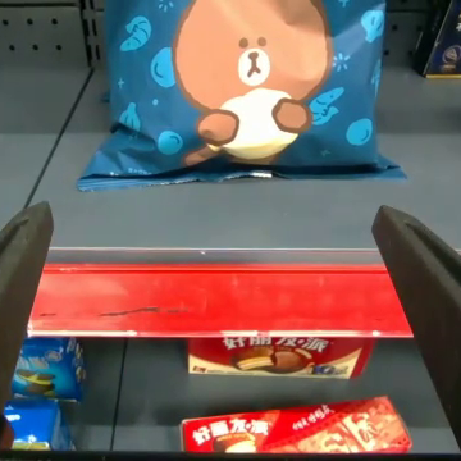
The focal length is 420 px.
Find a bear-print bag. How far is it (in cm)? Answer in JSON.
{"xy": [246, 76], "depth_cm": 25.9}
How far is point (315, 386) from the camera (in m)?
0.621
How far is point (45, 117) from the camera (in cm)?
36.3
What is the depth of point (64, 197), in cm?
27.1
